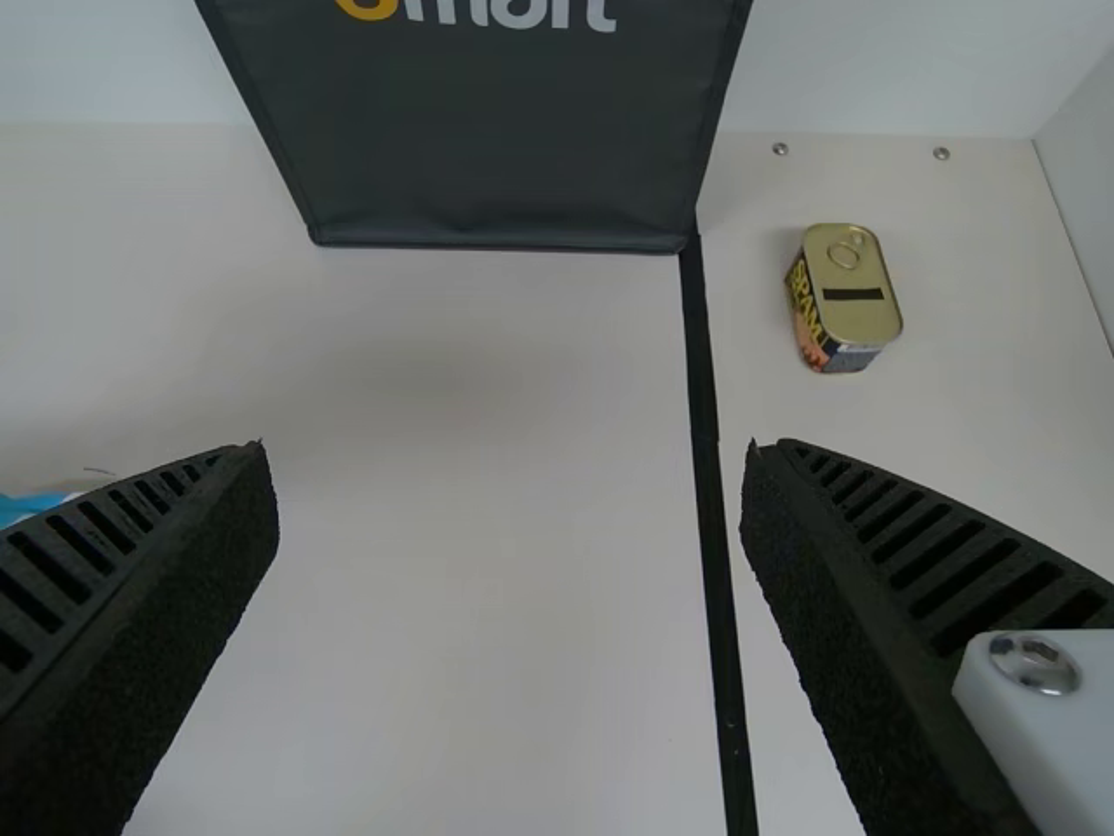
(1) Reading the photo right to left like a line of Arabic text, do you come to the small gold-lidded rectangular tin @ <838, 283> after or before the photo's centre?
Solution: before
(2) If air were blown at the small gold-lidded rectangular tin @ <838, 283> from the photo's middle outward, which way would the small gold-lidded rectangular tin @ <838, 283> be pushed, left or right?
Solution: right
